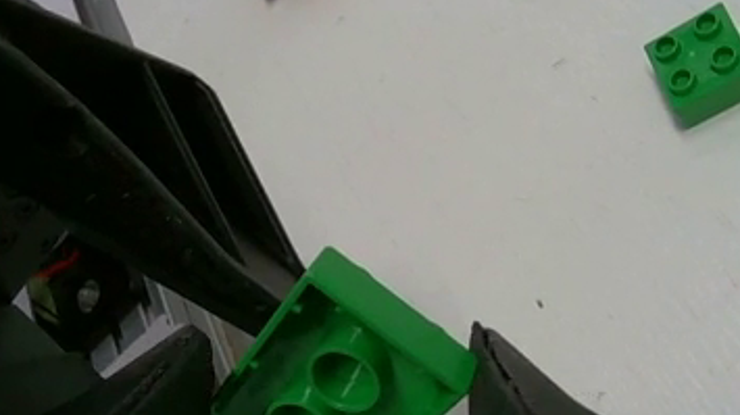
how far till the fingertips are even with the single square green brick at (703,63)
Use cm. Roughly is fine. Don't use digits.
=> sixteen centimetres
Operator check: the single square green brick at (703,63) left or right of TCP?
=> right
